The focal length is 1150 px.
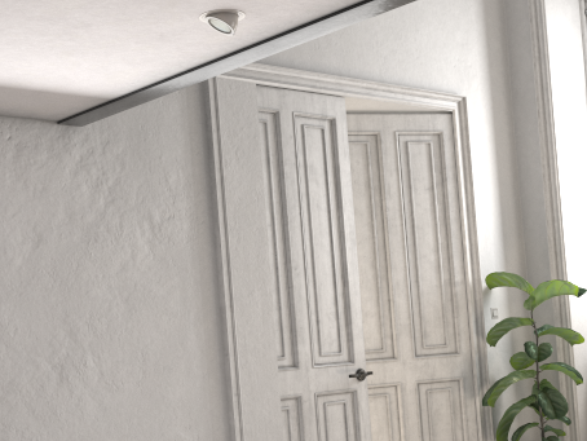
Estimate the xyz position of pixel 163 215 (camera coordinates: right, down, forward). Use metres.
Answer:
(-0.73, -0.03, 6.51)

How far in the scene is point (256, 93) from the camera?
23.4 ft

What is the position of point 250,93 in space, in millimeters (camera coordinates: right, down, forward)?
(-261, -763, 7083)

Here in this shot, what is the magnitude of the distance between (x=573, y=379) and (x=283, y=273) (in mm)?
2340

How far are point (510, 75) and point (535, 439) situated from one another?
9.12 ft

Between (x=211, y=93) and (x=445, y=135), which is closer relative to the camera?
(x=211, y=93)

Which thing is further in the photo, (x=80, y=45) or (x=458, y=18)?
(x=458, y=18)

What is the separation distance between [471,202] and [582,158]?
3.51 feet

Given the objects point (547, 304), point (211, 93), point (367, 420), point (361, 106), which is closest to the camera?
point (211, 93)

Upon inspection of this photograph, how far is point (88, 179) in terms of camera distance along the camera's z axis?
20.4 feet

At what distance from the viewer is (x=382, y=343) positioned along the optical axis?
7.98m

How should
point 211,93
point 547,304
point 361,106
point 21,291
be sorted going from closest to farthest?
1. point 21,291
2. point 211,93
3. point 361,106
4. point 547,304

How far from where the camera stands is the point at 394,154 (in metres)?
8.19

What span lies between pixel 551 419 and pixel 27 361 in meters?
3.73

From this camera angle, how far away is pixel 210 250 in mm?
6699

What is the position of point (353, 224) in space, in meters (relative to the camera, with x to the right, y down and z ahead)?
(0.40, 0.03, 7.56)

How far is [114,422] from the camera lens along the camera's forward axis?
240 inches

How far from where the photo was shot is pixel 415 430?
794 centimetres

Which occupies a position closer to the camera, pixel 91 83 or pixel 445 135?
pixel 91 83

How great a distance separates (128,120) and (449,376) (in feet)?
10.1

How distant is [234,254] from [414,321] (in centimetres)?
182

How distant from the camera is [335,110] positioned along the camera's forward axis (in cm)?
759

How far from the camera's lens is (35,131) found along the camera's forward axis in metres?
6.04
